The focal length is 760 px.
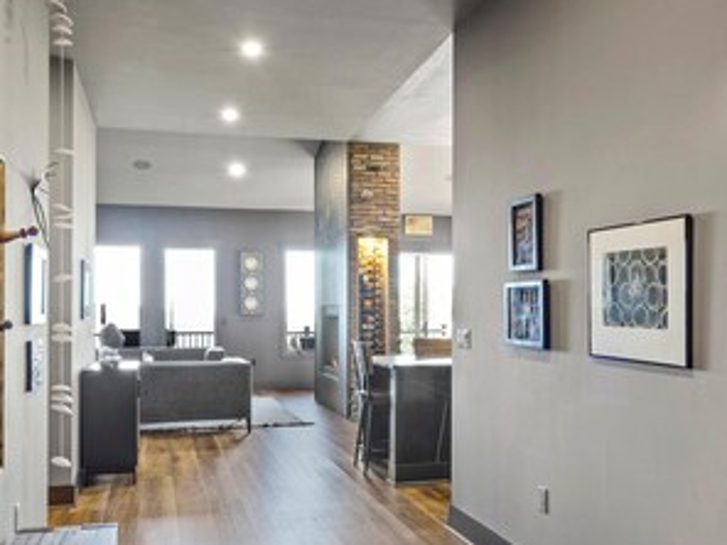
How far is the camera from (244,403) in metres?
8.31

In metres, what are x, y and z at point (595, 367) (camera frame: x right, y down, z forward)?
(0.95, 0.39, 3.13)

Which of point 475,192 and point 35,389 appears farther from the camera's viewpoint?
point 475,192

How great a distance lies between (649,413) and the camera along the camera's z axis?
2.76 meters

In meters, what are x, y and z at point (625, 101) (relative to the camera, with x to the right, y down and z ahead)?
(1.00, -0.64, 3.00)

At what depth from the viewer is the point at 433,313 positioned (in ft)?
45.5

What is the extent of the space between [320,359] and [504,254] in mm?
6967

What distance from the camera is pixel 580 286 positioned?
3.25 metres

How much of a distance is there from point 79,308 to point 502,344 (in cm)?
354

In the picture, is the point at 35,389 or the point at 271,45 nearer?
the point at 35,389

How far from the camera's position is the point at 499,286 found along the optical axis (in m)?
4.01

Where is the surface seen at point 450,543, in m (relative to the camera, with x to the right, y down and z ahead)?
(0.50, 1.57, 4.29)

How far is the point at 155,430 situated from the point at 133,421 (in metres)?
2.69

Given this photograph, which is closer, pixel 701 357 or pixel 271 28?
pixel 701 357

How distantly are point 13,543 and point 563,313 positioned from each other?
2462 mm

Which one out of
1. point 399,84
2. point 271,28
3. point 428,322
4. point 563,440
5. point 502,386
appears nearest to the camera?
point 563,440

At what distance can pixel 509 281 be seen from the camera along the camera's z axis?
389cm

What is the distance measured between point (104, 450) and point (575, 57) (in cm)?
436

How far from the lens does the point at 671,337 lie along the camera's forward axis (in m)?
2.63

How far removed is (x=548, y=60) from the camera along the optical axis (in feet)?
11.8

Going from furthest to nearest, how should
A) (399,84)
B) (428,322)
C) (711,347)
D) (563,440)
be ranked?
(428,322), (399,84), (563,440), (711,347)

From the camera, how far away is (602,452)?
3.04m

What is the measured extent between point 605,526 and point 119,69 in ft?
14.3
